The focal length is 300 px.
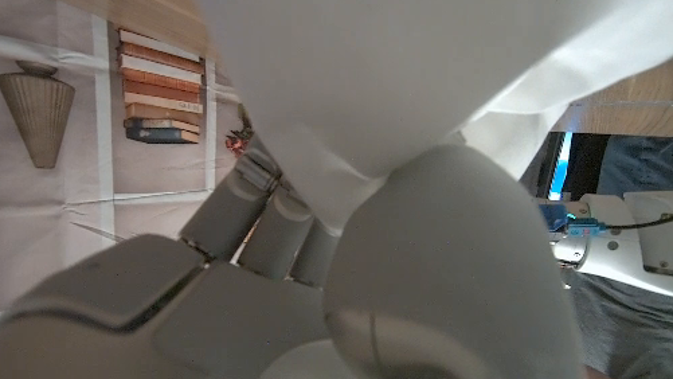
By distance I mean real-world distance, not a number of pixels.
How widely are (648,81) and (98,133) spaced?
748 millimetres

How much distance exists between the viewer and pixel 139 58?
1.676 ft

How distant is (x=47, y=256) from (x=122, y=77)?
0.926 feet

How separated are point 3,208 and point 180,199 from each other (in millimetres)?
228

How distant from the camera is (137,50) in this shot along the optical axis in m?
0.51

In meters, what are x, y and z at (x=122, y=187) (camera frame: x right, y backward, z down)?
(-0.364, -0.515, -0.001)

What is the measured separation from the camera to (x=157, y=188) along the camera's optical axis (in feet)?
1.81

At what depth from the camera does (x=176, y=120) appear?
56.0cm

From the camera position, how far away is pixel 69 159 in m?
0.46

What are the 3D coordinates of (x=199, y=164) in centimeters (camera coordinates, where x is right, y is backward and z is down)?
(-27.0, -59.7, -4.3)

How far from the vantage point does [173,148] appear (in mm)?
562

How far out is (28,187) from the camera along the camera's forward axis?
1.437 feet

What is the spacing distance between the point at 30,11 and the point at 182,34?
0.588ft

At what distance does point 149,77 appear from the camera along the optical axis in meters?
0.52

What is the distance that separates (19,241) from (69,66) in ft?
0.81

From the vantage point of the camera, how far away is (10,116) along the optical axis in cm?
41.9

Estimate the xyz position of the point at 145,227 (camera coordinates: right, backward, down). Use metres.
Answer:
(-0.348, -0.546, 0.066)
